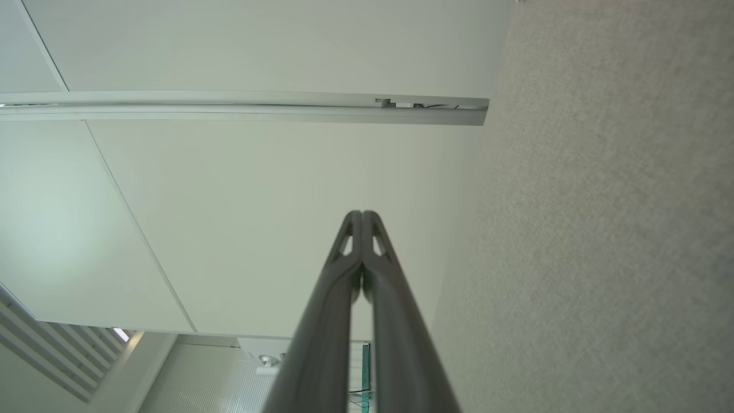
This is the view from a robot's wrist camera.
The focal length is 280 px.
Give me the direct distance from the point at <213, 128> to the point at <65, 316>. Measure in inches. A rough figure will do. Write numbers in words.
Forty-nine inches
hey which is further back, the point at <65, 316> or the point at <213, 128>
The point at <65, 316>
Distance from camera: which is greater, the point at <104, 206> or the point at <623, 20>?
The point at <104, 206>
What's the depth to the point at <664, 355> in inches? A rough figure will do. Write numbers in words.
Five inches
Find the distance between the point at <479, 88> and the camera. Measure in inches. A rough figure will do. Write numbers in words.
Twenty-five inches
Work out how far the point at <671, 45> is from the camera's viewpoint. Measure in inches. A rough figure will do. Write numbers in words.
Five inches
